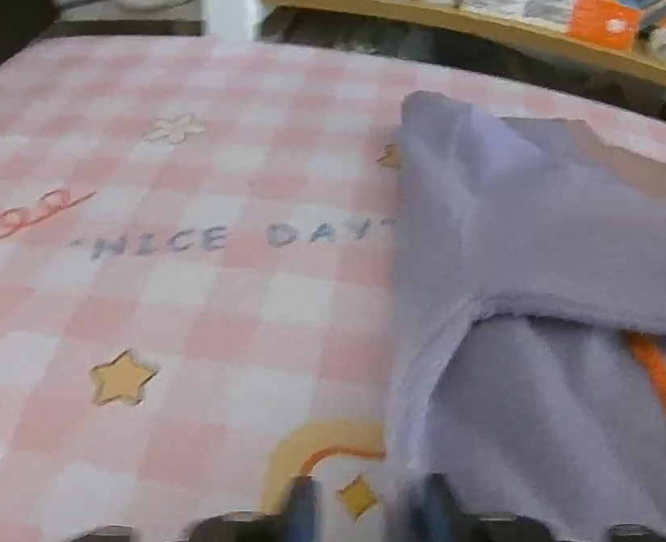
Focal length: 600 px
Q: How far does the sweater seen at (571, 289) lie from the point of view of this shot?
(A) 6.1 inches (B) 9.2 inches
A: (B) 9.2 inches
Q: What distance separates the spot at (596, 192) from the camera?
(A) 20.1 inches (B) 35.5 inches (C) 11.4 inches
A: (C) 11.4 inches
Q: what depth is the pink checked cloth seen at (62, 289) at
(A) 9.5 inches (B) 17.0 inches
A: (A) 9.5 inches
Q: please estimate depth for the spot at (471, 339)
(A) 19.9 inches (B) 8.7 inches (C) 30.0 inches (D) 13.1 inches
A: (B) 8.7 inches
